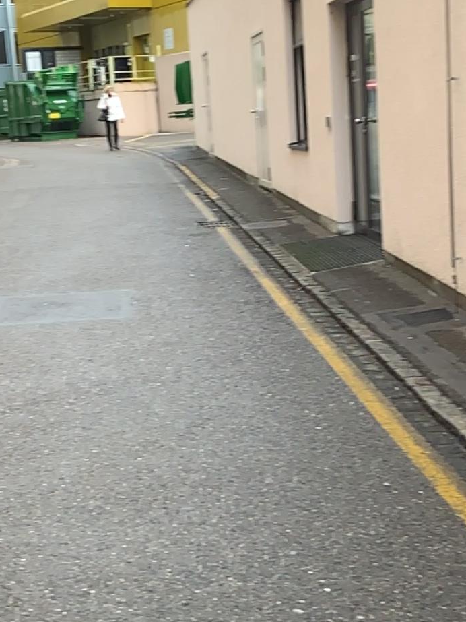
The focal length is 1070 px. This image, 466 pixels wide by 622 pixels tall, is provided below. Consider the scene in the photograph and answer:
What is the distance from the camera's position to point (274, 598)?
329cm

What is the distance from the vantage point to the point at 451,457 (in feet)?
14.4

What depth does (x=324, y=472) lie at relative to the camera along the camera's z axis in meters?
4.30

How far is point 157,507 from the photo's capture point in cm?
401

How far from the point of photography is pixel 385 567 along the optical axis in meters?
3.48

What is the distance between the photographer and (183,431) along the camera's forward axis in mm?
4784
